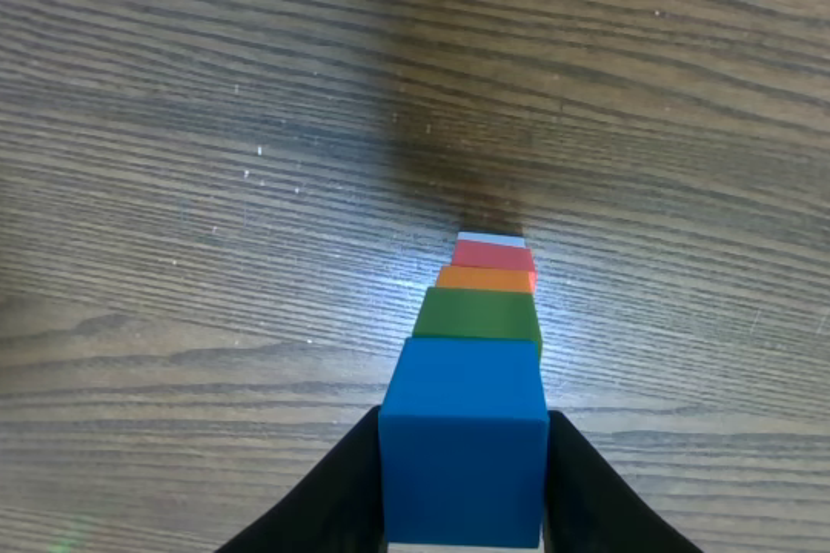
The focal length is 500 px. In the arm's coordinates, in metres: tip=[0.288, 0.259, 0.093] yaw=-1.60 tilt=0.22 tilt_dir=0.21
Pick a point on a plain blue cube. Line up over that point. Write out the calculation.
Plain blue cube: at (464, 438)
Going straight down, the gripper lands at: (463, 436)
Error right in the picture ≈ 0.001 m
Error up in the picture ≈ 0.013 m
Picture right, in the arm's axes = (cos(yaw), sin(yaw)) = (cos(-1.60), sin(-1.60)) = (-0.029, -1.000)
Picture up, in the arm's axes = (-sin(yaw), cos(yaw)) = (1.000, -0.029)
Move = error right × picture right + error up × picture up = 0.001 × (-0.029, -1.000) + 0.013 × (1.000, -0.029) = (0.013, -0.001) m
Goal = tip + move = (0.288, 0.259) + (0.013, -0.001) = (0.301, 0.258) m
Distance to move = √(0.013² + (-0.001)²) = 0.013 m
Lined up already (within 0.02 m)? 0.013 < 0.02, so yes
